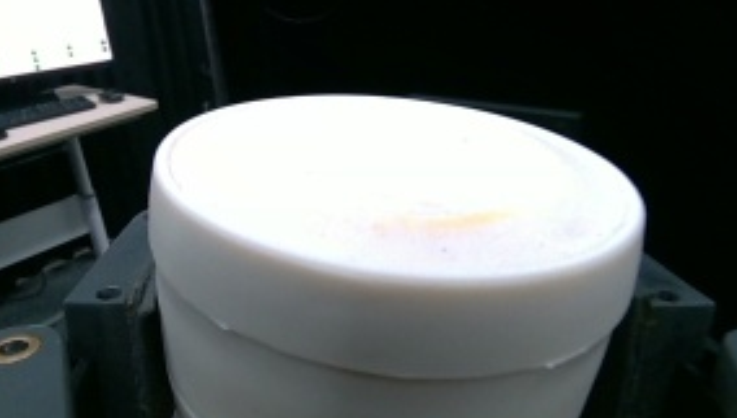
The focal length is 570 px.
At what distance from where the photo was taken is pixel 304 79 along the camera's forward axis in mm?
1369

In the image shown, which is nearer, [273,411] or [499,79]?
[273,411]

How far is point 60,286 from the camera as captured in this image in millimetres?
1943

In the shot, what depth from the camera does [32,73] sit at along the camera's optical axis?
57.92 inches

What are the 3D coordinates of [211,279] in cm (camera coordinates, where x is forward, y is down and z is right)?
(5.7, 0.7, -1.6)

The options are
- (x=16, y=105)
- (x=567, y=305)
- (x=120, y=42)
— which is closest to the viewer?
(x=567, y=305)

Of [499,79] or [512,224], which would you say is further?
[499,79]

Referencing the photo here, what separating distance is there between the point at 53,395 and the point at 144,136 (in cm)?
222.7

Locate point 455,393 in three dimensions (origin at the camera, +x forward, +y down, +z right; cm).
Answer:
(5.7, 1.8, 0.8)

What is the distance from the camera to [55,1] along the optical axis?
57.15 inches

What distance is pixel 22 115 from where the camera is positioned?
53.54 inches

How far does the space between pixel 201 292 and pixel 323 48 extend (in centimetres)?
130.3

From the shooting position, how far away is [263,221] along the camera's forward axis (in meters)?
0.057

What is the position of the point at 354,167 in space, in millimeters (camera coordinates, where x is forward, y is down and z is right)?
(71, -5, -2)

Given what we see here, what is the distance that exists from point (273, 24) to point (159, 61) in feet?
3.134

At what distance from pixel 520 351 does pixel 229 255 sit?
1.17 inches

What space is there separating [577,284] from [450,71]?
3.615 feet

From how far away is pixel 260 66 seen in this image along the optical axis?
1349 mm

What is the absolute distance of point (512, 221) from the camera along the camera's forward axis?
2.47 inches

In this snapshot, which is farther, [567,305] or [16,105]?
[16,105]

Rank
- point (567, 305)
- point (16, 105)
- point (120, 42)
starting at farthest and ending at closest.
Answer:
1. point (120, 42)
2. point (16, 105)
3. point (567, 305)

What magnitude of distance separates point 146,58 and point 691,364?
2.266m

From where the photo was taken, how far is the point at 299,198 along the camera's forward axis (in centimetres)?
6.2
